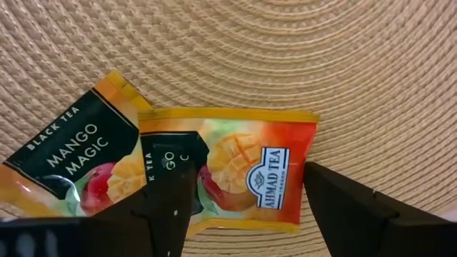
How much distance separates the camera from the orange tea sachet at 246,145? (Unit: centimeters) -> 10.4 centimeters.
For alignment with the orange tea sachet at 246,145, how much vertical motion in the tool frame does the gripper need? (Unit: centimeters) -> 1.4 centimeters up.
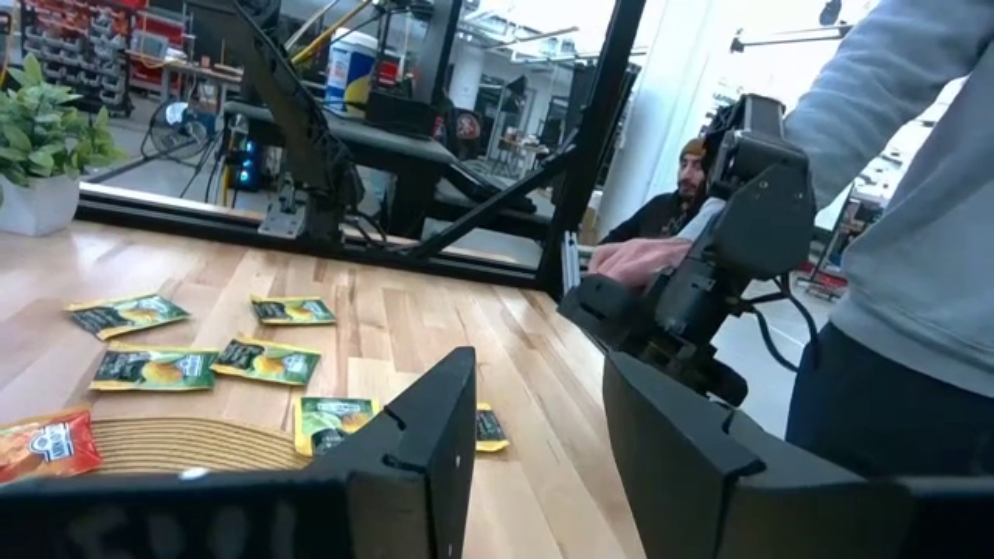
How much distance separates the camera from the green sachet at 140,367? (Unit: centimeters) -> 38.8 centimeters.
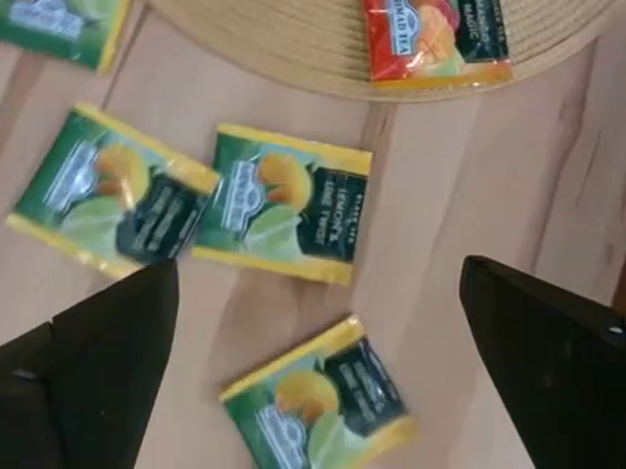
How much distance separates the camera from the green-yellow tea sachet at 115,200? (Unit: centimeters) -> 22.1 centimeters.
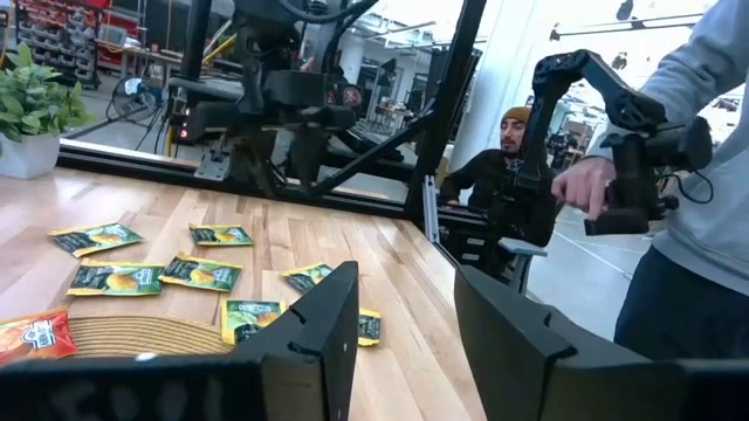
How much distance separates the camera from the green sachet at 191,270? (Unit: centimeters) -> 44.3 centimeters.
